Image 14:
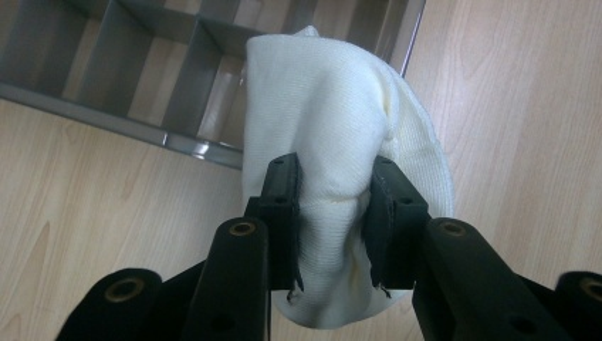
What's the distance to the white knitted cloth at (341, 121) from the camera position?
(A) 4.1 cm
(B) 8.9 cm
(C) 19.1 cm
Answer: (B) 8.9 cm
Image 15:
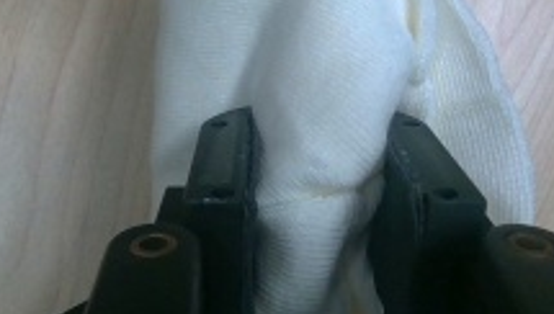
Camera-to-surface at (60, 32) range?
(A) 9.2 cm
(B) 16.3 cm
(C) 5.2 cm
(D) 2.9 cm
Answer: (B) 16.3 cm
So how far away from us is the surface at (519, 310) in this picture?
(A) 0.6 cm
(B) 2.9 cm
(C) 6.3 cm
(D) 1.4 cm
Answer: (C) 6.3 cm
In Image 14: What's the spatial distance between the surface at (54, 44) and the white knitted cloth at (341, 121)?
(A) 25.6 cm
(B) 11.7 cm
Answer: (A) 25.6 cm
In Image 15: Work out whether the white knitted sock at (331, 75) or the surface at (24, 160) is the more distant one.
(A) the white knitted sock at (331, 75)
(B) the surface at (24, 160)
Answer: (B) the surface at (24, 160)
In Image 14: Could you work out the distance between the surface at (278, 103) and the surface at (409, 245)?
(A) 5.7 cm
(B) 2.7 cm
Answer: (A) 5.7 cm
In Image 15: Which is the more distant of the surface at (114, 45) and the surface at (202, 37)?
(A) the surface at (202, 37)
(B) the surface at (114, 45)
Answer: (B) the surface at (114, 45)
